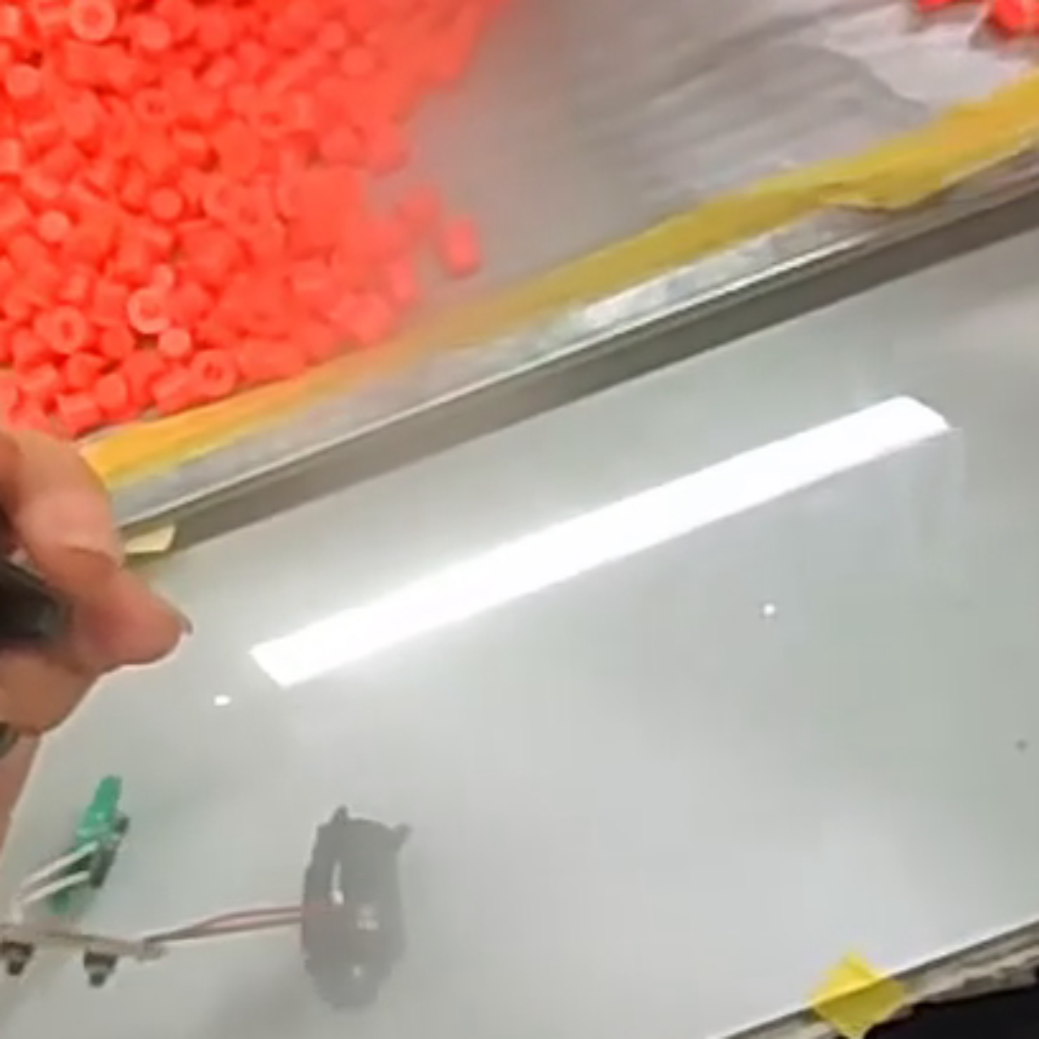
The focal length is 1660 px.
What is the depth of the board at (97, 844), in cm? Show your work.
Edge pixels: (121, 782), (71, 906)
Actual size ~ 2.5 cm
Size in pixels = sqrt((121 - 71)**2 + (906 - 782)**2) = 134 px
Depth = focal length * actual size / size in pixels = 1660 * 2.5 / 134 = 31.0 cm
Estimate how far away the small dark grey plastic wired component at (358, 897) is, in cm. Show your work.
Edge pixels: (350, 814), (348, 1009)
Actual size ~ 3.5 cm
Size in pixels = sqrt((350 - 348)**2 + (1009 - 814)**2) = 195 px
Depth = focal length * actual size / size in pixels = 1660 * 3.5 / 195 = 29.8 cm
